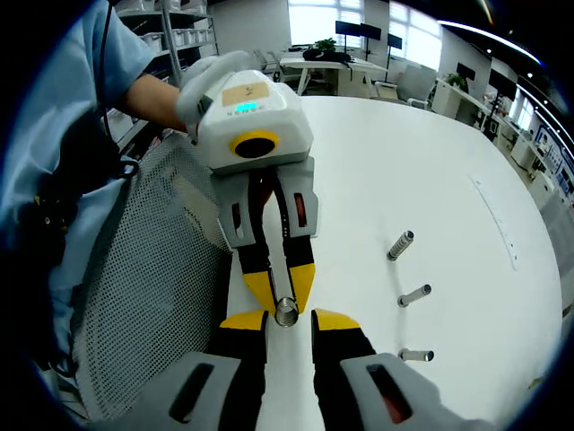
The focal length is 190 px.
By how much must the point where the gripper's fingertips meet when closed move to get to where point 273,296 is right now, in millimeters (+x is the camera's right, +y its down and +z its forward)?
(-18, -1, 23)

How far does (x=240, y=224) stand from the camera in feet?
0.495

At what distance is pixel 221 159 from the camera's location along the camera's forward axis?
112mm

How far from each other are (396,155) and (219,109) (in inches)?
16.58

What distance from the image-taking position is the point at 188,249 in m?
0.243

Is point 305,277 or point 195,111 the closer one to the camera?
point 195,111

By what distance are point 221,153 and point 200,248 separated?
7.94 inches

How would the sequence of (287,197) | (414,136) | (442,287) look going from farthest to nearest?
(414,136)
(442,287)
(287,197)

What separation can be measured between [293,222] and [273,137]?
0.072m

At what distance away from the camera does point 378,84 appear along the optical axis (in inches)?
60.59

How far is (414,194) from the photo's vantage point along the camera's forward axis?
30.5 centimetres

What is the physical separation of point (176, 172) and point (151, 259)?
0.125 metres

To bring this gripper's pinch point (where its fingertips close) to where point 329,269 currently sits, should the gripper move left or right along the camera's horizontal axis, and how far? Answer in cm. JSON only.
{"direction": "right", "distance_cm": 4.7}

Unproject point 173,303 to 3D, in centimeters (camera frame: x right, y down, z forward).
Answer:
(-14.6, 10.0, 18.9)

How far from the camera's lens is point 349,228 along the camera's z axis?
0.273 meters

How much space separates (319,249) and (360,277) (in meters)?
0.069

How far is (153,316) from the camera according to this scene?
0.159m

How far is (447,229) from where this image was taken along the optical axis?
0.257m

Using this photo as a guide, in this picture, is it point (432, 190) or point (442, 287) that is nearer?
point (442, 287)

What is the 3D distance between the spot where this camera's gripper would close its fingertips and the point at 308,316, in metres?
0.098

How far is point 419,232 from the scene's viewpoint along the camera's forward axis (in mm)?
260

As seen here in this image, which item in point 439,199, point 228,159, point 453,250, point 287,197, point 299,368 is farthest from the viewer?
point 439,199

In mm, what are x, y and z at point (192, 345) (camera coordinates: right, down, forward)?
(-127, 158, 184)

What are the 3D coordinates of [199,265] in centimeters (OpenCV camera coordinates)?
(-13.3, 6.2, 25.0)

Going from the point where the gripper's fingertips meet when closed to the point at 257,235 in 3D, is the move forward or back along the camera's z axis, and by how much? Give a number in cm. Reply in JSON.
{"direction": "forward", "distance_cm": 2.7}

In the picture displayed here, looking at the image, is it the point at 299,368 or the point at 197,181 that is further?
the point at 197,181

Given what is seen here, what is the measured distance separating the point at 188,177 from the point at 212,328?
22.3 centimetres
